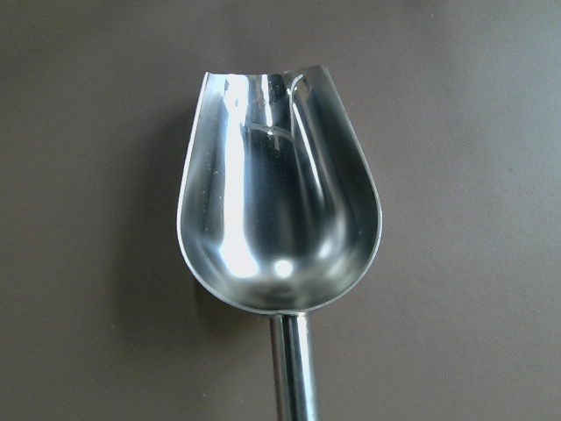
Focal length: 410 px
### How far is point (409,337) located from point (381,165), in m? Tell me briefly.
Just about 0.099 metres.

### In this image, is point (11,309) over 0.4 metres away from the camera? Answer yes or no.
No

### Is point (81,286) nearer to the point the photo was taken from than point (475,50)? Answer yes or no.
Yes

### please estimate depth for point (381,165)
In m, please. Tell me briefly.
About 0.241 metres from the camera.

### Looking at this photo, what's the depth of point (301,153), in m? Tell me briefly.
0.219 metres from the camera.

